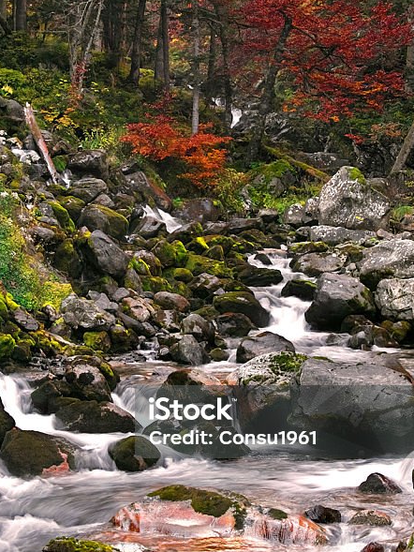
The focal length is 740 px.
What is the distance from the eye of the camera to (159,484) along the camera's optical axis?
8.17 metres

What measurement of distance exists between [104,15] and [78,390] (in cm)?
2024

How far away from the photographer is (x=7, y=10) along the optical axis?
2939cm

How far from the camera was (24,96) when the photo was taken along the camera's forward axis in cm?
2045

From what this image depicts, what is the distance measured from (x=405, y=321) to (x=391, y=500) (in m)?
6.13

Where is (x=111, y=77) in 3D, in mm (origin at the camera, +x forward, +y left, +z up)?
(24934, 3257, 6799)

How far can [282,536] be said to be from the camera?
6.60 m

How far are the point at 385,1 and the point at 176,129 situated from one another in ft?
29.7

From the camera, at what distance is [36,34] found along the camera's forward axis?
26385mm

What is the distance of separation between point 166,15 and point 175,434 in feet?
59.8

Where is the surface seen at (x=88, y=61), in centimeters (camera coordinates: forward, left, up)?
(2284, 373, 674)

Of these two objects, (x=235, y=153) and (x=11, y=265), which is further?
(x=235, y=153)

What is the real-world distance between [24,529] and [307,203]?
50.4 feet

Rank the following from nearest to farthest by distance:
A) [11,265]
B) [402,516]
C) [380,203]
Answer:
[402,516], [11,265], [380,203]

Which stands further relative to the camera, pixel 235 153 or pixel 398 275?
pixel 235 153

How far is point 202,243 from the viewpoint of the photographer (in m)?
17.0

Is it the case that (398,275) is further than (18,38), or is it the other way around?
(18,38)

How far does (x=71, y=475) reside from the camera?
8116 mm

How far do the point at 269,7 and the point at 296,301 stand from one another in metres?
9.82

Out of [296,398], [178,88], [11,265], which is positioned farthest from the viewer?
[178,88]

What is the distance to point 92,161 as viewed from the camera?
18.1 meters

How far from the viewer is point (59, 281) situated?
12758mm

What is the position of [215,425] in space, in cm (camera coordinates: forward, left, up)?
(939, -11, -190)
